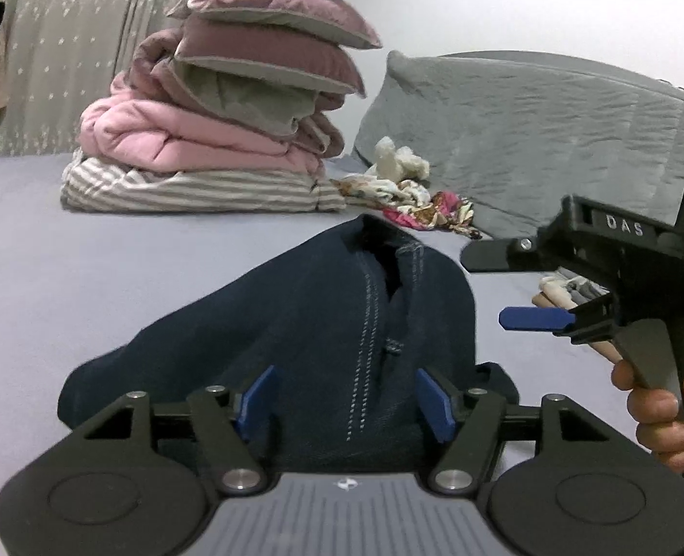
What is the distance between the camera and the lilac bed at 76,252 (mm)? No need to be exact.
About 435 mm

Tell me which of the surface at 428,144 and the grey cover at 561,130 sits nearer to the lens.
The grey cover at 561,130

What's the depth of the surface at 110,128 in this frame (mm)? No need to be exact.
About 560 mm

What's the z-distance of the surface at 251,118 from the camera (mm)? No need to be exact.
About 731 mm

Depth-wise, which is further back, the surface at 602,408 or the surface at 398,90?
The surface at 398,90

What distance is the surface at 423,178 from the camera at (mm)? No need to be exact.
About 1215 mm

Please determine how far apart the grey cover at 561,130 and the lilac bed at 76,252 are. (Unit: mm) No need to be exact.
About 1188 mm

